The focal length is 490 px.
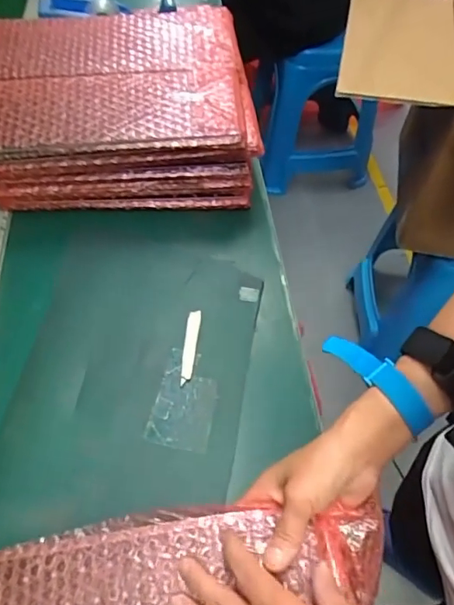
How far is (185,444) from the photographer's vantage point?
1.376ft

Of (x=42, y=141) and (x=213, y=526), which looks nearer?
(x=213, y=526)

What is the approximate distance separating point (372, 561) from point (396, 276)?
1309mm

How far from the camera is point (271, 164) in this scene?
62.66 inches

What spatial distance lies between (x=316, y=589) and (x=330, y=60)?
141.2cm

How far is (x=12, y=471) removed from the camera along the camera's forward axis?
409 millimetres

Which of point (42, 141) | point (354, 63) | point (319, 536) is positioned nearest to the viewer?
point (319, 536)

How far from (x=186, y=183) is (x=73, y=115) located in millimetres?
139

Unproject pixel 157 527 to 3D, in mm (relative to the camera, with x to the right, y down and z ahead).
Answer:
(-49, 158, 351)

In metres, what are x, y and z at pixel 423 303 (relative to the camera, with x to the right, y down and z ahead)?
(0.405, 0.002, 1.028)

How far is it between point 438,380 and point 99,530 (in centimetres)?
26.4

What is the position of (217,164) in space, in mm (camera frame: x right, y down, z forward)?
(-10, -153, 543)

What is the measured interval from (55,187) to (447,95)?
1.157m

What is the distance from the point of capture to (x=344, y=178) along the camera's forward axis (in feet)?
5.694

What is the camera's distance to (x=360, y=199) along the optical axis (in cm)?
186.7

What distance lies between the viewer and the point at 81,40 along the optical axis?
569mm

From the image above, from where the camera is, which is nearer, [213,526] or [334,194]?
[213,526]

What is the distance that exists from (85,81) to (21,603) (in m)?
0.494

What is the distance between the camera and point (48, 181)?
21.18 inches

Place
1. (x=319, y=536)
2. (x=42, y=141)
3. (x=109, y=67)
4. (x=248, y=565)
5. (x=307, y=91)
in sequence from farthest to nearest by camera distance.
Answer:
(x=307, y=91)
(x=109, y=67)
(x=42, y=141)
(x=319, y=536)
(x=248, y=565)

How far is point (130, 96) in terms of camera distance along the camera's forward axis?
52.9 centimetres

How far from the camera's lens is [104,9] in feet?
2.221

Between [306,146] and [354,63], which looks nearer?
[354,63]
